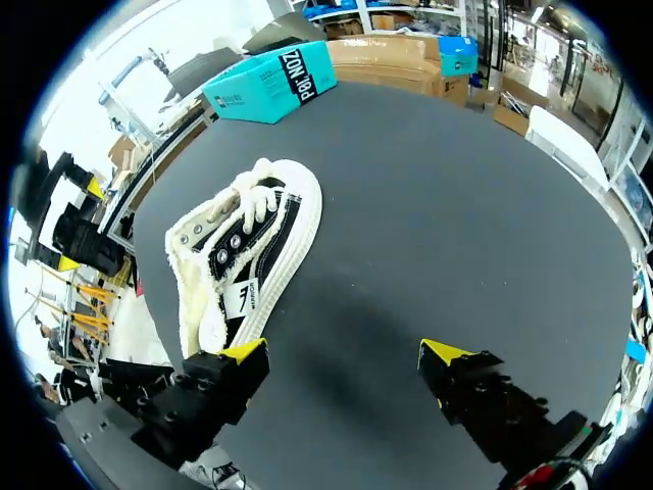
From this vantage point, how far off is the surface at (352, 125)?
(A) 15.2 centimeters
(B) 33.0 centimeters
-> (B) 33.0 centimeters
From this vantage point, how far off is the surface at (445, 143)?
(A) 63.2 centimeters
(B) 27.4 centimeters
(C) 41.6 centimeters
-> (B) 27.4 centimeters
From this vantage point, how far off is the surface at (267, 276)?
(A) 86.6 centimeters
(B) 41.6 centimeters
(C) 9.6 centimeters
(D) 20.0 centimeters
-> (D) 20.0 centimeters
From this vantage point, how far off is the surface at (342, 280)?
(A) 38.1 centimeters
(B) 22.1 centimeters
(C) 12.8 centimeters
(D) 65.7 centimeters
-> (B) 22.1 centimeters
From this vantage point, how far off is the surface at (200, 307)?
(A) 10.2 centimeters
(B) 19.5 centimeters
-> (B) 19.5 centimeters
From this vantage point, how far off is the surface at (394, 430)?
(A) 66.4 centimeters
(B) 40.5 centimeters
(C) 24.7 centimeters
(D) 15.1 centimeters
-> (D) 15.1 centimeters
